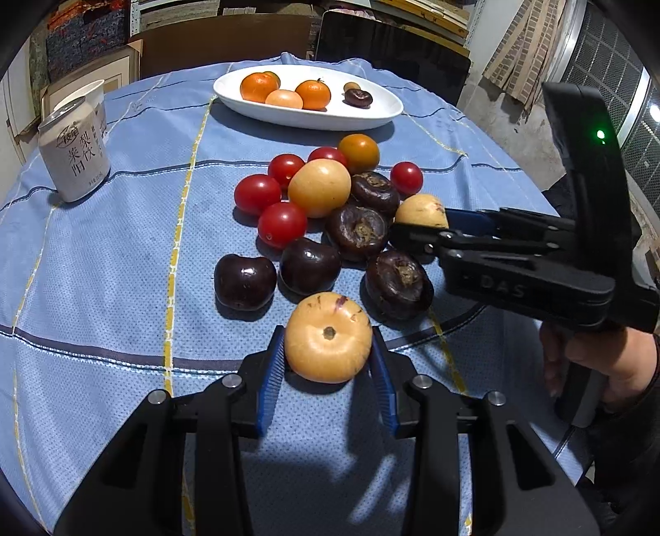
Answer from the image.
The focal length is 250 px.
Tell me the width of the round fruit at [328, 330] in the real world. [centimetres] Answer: Around 3.7 centimetres, I'd say.
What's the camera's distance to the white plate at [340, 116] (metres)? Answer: 0.211 metres.
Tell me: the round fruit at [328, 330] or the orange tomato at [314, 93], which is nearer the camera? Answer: The round fruit sits closer.
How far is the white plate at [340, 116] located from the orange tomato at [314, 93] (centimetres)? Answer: Estimated: 7.7 centimetres.
